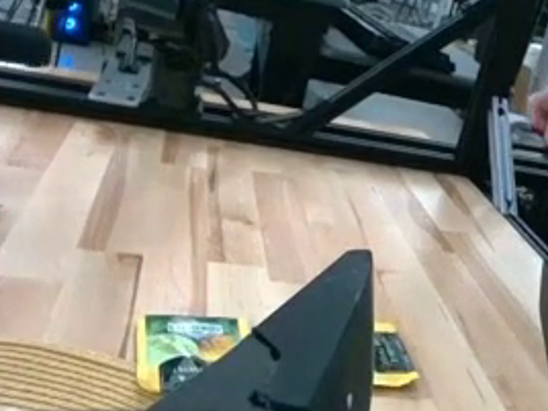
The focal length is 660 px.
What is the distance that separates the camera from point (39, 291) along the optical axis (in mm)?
452

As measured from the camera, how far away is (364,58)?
1056 mm

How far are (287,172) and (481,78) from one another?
0.280 meters

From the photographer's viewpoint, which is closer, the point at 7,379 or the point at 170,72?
the point at 7,379

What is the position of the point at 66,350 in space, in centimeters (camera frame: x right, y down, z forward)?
(-11.0, 7.9, 39.6)

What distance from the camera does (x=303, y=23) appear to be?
108.4 cm

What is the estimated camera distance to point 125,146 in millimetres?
684

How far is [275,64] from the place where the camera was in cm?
111.1

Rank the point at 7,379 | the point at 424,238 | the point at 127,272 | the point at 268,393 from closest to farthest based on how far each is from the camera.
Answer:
the point at 268,393
the point at 7,379
the point at 127,272
the point at 424,238

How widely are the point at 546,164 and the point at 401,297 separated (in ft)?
1.340

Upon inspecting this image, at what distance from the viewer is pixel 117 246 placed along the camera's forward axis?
1.694ft

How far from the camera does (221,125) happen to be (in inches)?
30.17

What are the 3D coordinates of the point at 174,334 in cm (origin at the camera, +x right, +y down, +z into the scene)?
(-5.6, 7.6, 41.5)

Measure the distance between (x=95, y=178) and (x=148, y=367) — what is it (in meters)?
0.262

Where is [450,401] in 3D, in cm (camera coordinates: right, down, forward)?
(11.2, 12.4, 41.0)

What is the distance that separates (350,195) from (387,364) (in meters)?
0.270

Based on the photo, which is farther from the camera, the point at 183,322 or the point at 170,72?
the point at 170,72

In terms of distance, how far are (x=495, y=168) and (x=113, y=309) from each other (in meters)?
0.470

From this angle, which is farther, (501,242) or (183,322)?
(501,242)

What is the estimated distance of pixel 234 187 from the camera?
25.47 inches

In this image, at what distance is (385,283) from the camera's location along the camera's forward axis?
1.741ft

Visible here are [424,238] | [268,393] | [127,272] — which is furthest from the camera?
[424,238]
